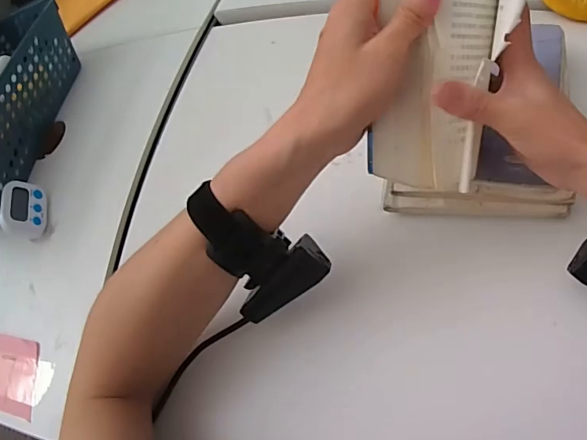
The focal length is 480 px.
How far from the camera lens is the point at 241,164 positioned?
293 mm

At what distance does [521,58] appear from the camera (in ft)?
0.92

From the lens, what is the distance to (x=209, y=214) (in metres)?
0.30

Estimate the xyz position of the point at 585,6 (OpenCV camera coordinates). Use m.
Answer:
(0.311, -0.254, 0.439)

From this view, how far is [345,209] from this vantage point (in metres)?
0.41

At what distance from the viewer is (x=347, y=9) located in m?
0.27

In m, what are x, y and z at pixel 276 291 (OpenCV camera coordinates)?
(-0.013, 0.049, 0.339)

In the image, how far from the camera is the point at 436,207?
368 millimetres

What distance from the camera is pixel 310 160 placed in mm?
283

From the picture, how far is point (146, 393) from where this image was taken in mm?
319

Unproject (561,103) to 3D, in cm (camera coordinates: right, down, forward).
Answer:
(16.1, -7.5, 26.0)

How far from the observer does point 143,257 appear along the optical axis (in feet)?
1.00
